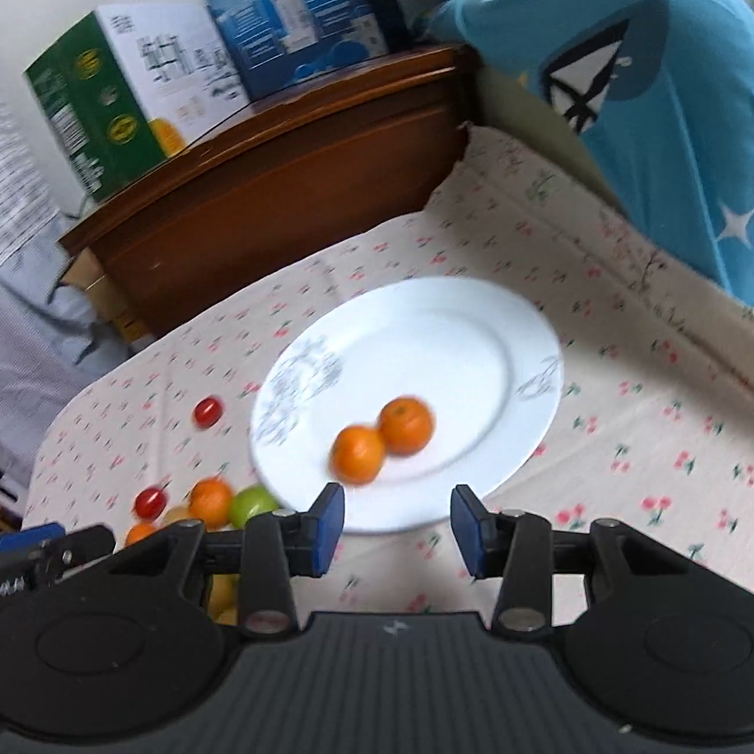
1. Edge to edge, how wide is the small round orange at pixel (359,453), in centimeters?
Around 3 centimeters across.
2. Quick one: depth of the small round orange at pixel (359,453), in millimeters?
Roughly 227 millimeters from the viewpoint.
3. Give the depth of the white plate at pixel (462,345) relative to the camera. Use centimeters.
I'd estimate 29 centimeters.
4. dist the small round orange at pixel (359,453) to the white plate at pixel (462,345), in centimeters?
That's roughly 11 centimeters.
